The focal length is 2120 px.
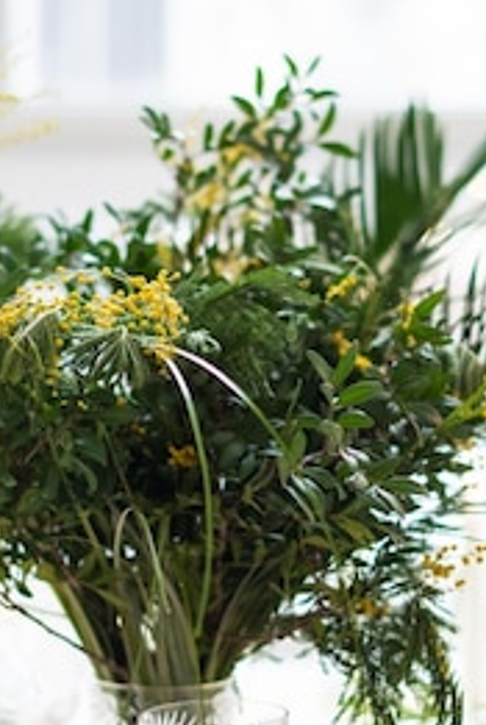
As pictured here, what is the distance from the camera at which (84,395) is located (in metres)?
1.35

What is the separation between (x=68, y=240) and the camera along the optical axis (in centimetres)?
162

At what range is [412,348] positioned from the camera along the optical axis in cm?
147

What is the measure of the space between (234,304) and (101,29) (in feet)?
4.54

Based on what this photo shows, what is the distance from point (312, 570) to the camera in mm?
1435

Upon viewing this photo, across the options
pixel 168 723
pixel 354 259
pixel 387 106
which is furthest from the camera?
pixel 387 106

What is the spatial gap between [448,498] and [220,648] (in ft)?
0.65

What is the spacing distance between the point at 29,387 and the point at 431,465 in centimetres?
29

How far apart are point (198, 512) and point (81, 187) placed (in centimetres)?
132

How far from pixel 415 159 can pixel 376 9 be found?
0.82m

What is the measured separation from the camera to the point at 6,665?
5.69 ft

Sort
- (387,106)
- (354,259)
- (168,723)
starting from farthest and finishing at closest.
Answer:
(387,106) > (354,259) > (168,723)

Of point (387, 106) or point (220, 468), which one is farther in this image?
point (387, 106)

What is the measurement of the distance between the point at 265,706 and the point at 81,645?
0.69 feet

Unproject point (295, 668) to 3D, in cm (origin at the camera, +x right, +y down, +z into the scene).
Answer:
(6, 33, 226)

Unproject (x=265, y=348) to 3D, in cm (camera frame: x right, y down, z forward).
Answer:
(1, -1, 140)

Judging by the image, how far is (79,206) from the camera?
107 inches

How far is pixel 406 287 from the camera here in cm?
172

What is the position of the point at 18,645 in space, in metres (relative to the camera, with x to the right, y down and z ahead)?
(-0.19, 0.23, 1.74)

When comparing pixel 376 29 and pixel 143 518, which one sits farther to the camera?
pixel 376 29

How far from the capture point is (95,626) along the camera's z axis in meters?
1.51

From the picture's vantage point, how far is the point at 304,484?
131 cm
